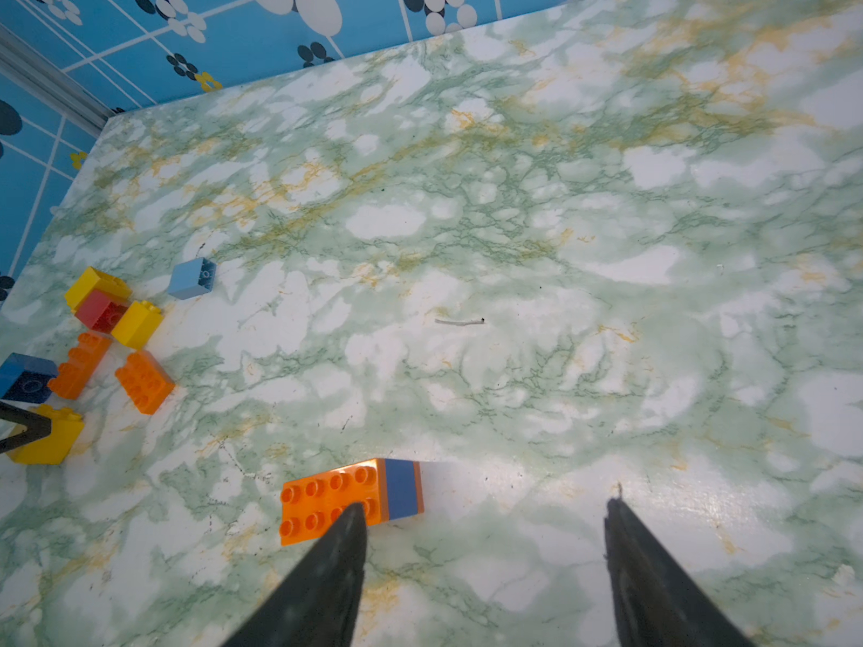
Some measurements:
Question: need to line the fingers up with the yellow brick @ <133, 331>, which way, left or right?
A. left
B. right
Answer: A

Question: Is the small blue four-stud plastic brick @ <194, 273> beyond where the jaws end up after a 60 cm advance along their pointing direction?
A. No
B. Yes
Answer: A

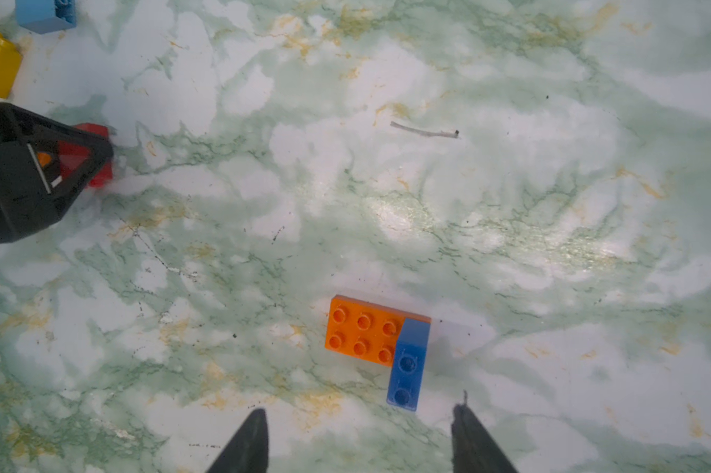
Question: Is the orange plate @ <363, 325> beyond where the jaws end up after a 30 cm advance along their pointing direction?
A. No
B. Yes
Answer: A

